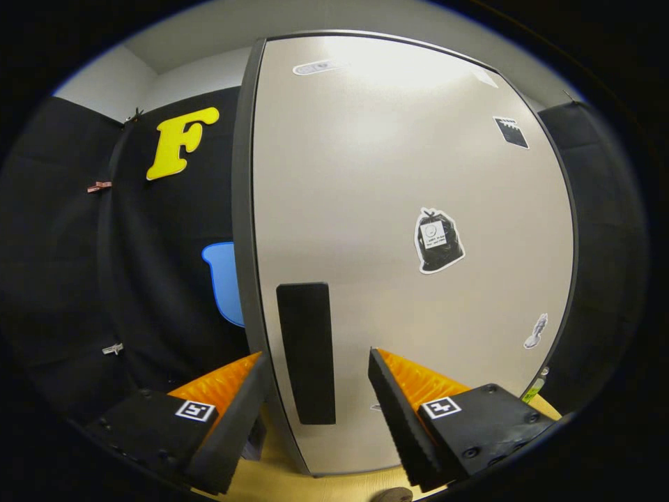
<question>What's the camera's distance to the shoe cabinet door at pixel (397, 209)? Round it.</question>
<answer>0.17 m</answer>
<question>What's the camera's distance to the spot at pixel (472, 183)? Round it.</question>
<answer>0.17 m</answer>
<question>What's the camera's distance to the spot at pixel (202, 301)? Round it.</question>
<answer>0.76 m</answer>
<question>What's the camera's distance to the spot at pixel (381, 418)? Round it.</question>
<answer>0.17 m</answer>
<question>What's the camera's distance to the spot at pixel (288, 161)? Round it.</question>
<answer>0.16 m</answer>
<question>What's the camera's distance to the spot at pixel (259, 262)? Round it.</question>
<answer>0.16 m</answer>
